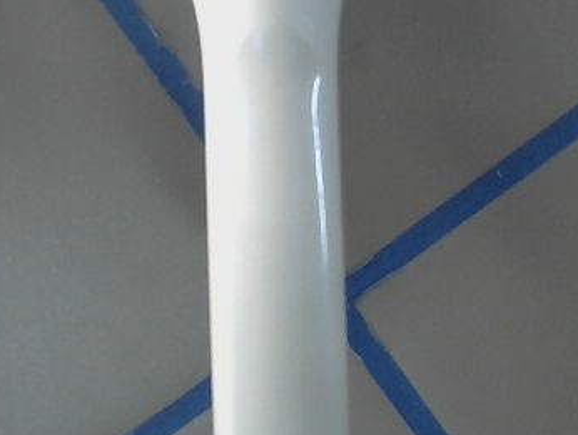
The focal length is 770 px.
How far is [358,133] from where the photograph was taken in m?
0.266

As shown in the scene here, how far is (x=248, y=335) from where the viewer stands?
13.4 centimetres

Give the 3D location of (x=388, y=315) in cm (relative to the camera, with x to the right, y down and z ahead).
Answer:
(3.5, 3.5, 27.5)

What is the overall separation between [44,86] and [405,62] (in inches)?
4.70

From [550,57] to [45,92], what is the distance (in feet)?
0.554

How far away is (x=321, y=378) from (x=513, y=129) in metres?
0.167

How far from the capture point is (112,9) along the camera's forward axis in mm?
249

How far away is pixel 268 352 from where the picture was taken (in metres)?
0.133

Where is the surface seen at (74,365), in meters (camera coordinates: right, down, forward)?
(-0.074, 0.051, 0.260)

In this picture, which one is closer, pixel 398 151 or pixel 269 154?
pixel 269 154

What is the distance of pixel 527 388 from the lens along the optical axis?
285 mm

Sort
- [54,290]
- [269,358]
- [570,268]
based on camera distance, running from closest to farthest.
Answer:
[269,358], [54,290], [570,268]

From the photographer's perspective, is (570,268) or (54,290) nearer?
(54,290)

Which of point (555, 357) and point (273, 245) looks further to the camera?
point (555, 357)

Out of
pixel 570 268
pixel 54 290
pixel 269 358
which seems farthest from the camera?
pixel 570 268

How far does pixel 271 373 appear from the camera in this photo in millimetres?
132

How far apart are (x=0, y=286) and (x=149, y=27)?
9.9 cm

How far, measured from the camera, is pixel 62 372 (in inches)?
10.24

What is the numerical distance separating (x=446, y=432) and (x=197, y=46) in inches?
6.40

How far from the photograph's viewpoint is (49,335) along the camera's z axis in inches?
10.16

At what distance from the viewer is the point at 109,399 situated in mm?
263

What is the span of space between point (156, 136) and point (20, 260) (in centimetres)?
6.2

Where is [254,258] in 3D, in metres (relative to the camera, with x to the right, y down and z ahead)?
(-0.006, 0.007, 0.135)
